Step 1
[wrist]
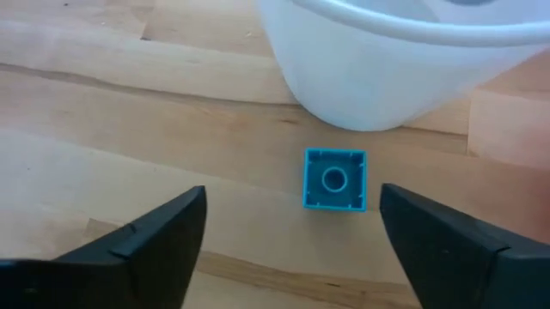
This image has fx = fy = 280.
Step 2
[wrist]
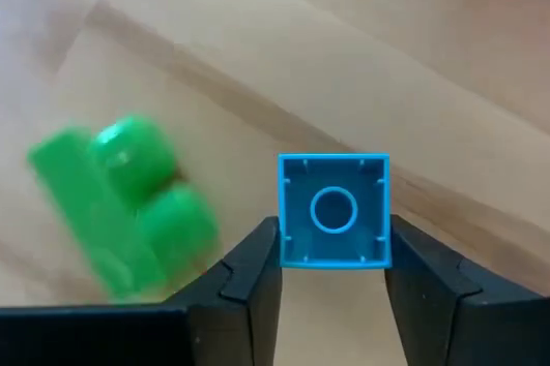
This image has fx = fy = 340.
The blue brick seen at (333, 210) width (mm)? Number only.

30

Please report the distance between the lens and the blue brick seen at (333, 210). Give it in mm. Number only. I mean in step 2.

97

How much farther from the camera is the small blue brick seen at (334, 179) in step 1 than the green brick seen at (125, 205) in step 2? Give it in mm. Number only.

33

